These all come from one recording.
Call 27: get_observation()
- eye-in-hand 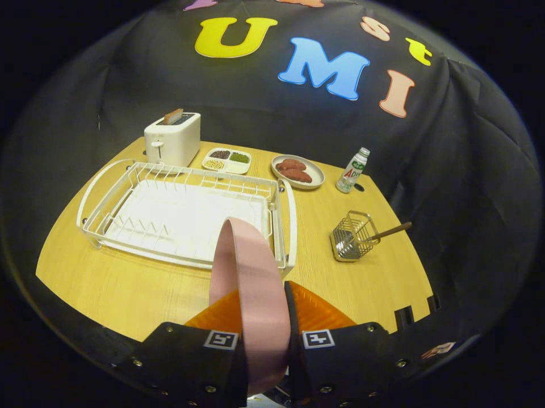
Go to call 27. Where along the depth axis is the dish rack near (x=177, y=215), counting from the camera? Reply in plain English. Depth: 0.392 meters.
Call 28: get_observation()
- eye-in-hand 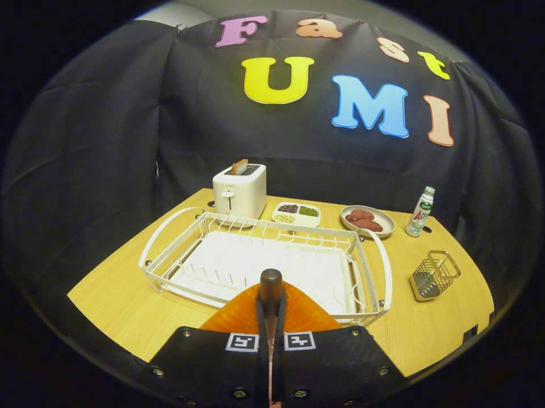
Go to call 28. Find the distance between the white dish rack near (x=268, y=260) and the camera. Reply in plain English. I'd say 0.405 meters.
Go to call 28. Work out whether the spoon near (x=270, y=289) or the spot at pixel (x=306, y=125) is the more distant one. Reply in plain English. The spot at pixel (x=306, y=125), by depth.
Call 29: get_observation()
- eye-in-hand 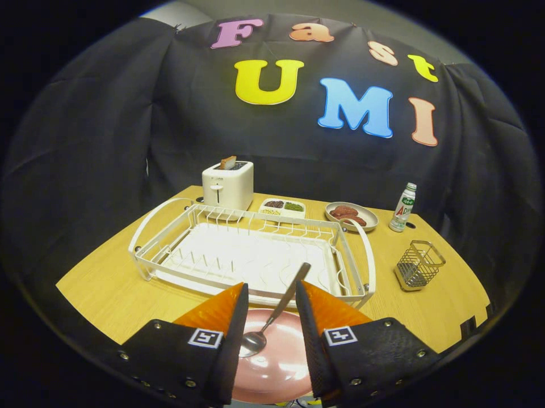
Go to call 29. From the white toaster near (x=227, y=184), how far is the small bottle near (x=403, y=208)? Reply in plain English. That's roughly 0.586 meters.
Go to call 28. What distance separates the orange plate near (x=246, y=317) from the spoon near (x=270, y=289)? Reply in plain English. Looks like 0.026 meters.
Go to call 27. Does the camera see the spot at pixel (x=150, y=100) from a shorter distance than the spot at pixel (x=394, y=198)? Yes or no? yes
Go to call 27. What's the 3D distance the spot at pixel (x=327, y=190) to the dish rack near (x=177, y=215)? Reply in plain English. Around 0.502 meters.
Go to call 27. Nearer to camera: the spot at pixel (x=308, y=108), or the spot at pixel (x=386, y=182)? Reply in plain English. Should be the spot at pixel (x=308, y=108).
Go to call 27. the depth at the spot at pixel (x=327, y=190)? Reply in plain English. That's 0.655 meters.
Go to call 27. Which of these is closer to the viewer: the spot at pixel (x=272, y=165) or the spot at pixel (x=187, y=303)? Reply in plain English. It's the spot at pixel (x=187, y=303).
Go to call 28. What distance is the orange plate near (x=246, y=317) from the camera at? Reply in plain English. 0.087 meters from the camera.
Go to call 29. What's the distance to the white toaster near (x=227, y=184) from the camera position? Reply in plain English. Around 0.493 meters.
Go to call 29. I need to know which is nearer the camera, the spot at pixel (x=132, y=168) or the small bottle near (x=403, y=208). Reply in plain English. It looks like the small bottle near (x=403, y=208) is nearer.
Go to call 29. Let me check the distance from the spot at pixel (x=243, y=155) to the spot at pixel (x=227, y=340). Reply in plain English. approx 0.807 meters
